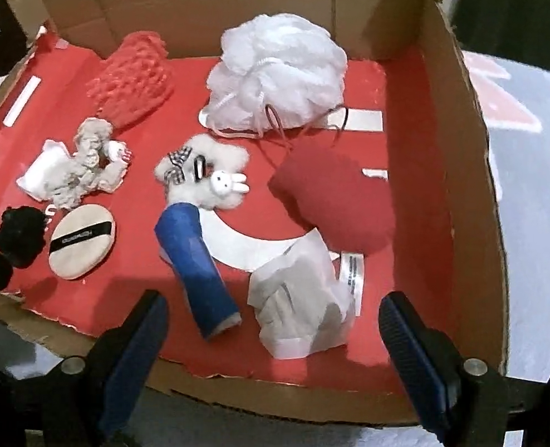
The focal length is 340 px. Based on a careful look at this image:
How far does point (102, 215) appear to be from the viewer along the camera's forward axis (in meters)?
0.199

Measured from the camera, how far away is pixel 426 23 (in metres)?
0.201

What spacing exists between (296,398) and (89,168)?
0.183 metres

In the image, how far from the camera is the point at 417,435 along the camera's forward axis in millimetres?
138

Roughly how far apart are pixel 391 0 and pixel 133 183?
0.232 meters

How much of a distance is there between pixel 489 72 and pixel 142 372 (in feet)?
1.098

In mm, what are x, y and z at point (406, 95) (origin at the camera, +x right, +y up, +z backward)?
(96, 93, -226)

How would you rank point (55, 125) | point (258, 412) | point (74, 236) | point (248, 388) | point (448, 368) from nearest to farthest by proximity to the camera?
point (448, 368) < point (258, 412) < point (248, 388) < point (74, 236) < point (55, 125)

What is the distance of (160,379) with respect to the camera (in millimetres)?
136

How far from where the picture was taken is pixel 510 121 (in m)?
0.220

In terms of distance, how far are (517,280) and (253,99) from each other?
0.198 m

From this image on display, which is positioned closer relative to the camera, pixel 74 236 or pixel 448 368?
pixel 448 368

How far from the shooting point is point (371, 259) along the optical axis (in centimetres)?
18.3

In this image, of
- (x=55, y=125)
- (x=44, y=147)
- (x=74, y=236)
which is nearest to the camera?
(x=74, y=236)

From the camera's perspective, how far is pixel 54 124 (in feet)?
0.839

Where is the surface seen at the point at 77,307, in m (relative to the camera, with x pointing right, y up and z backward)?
(-0.119, -0.053, -0.180)

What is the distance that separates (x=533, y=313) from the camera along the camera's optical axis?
6.12 inches

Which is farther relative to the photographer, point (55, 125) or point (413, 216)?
point (55, 125)

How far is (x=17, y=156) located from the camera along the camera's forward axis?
0.232 meters

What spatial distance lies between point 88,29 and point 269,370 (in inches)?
13.19

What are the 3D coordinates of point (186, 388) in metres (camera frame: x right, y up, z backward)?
(-0.037, -0.070, -0.129)

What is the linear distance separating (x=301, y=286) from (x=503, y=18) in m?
0.976
